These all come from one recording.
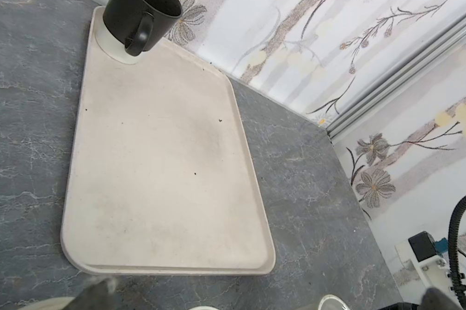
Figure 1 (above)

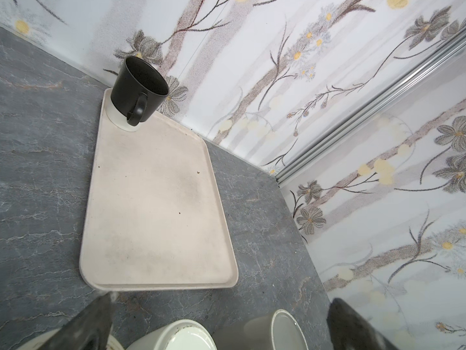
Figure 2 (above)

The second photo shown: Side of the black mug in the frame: left.
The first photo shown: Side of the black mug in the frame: left.
